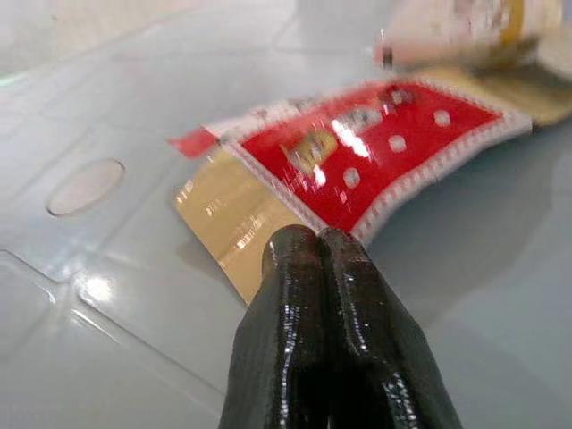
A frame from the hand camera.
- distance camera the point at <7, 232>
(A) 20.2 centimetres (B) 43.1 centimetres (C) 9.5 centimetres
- A
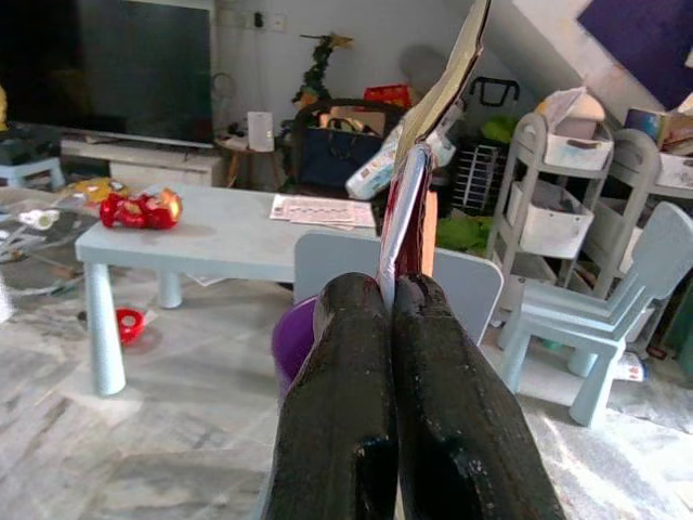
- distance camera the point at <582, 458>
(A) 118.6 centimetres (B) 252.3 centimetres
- A
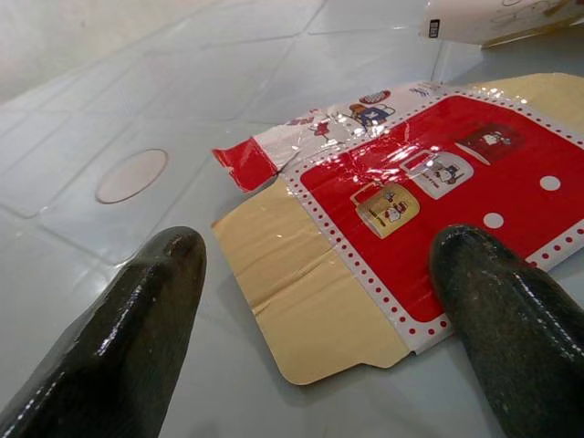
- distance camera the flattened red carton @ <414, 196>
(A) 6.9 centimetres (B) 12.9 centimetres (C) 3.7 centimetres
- B
